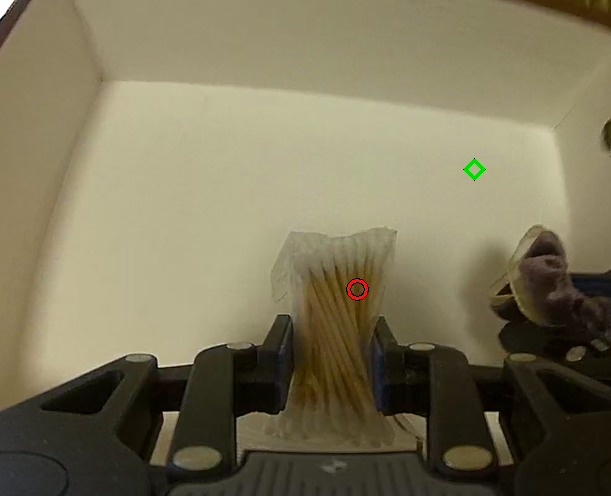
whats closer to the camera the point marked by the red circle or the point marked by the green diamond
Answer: point marked by the red circle
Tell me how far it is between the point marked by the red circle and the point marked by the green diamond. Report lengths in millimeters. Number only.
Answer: 171
